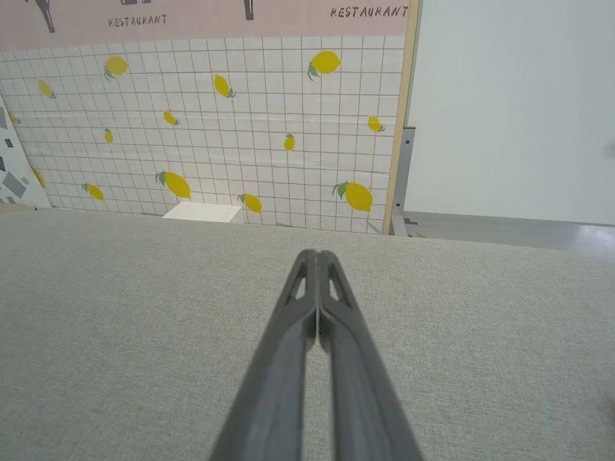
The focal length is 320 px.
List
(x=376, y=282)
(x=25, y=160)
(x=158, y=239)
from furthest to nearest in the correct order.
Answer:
(x=25, y=160) → (x=158, y=239) → (x=376, y=282)

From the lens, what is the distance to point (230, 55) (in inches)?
32.01

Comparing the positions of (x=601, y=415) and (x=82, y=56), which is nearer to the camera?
(x=601, y=415)

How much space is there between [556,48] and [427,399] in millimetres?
1039

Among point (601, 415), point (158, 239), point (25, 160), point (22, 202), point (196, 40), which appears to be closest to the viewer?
point (601, 415)

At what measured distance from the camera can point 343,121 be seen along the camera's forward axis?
847 millimetres

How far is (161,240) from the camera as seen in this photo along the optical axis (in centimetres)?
43.7

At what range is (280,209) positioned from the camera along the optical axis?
3.338 feet

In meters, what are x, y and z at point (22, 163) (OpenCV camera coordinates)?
(-1.054, -0.247, 1.123)

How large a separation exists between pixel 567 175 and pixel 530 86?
31.6 cm

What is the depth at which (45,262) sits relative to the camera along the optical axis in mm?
390

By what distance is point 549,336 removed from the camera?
27.9 centimetres

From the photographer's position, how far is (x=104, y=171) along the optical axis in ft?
3.52

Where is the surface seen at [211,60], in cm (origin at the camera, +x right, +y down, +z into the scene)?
(-25.5, -45.2, 82.8)

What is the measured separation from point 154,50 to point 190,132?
227mm

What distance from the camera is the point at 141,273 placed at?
0.36 metres

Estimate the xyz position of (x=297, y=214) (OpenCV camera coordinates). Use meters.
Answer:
(-0.030, -0.050, 1.015)

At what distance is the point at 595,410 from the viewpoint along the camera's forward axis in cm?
21.9

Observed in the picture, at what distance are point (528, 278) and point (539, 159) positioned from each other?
2.701 ft

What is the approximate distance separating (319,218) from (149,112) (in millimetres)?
606

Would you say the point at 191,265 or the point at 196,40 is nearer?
the point at 191,265

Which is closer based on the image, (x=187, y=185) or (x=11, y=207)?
(x=187, y=185)

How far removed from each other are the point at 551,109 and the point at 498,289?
0.86m
